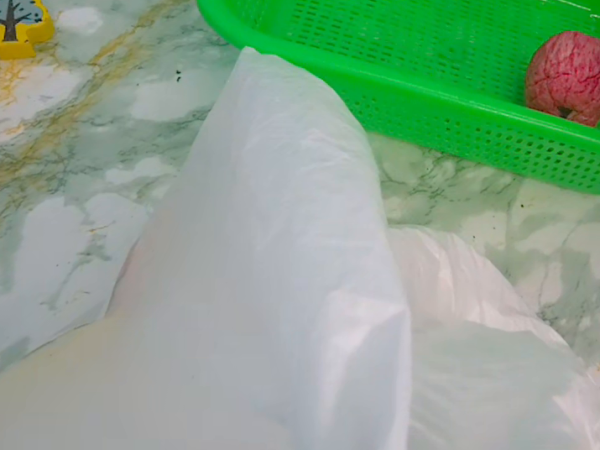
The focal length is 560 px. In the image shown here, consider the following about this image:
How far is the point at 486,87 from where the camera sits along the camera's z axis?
1.504 ft

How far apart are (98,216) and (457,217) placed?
25.0cm

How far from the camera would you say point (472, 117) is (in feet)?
1.119

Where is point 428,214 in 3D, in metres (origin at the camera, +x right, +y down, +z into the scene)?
(0.096, -0.009, 0.407)

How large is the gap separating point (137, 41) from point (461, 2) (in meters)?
0.285

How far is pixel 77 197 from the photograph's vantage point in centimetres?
39.0

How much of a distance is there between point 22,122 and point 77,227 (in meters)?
0.091

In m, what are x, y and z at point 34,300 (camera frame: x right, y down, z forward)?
(-0.158, 0.041, 0.360)

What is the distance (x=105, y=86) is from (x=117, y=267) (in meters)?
0.139

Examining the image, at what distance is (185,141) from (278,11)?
13.9cm

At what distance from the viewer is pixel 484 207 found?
41.2cm

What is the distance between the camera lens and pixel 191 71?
1.455 ft

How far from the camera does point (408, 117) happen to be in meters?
0.380

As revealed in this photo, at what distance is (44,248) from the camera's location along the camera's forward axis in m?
0.374

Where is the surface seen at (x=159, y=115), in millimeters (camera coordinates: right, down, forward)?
(-101, -78, 423)

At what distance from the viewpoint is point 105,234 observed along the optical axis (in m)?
0.381

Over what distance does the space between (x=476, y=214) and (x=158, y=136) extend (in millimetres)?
239

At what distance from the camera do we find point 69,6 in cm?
46.1
